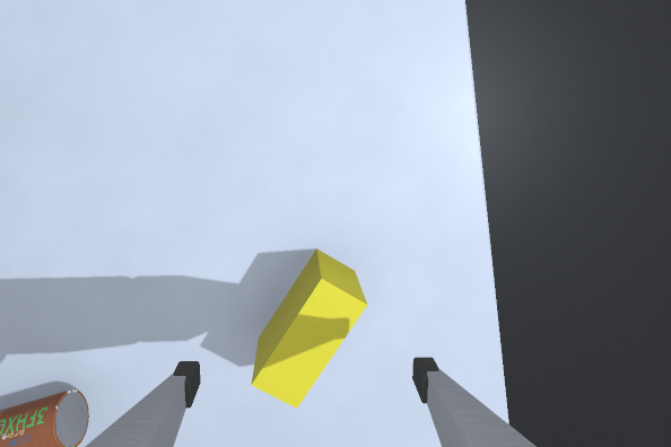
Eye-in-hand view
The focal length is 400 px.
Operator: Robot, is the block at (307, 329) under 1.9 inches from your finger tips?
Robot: yep
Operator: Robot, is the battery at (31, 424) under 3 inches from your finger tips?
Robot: nope
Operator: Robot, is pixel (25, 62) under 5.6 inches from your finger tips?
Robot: nope
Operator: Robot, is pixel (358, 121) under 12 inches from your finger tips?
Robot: yep
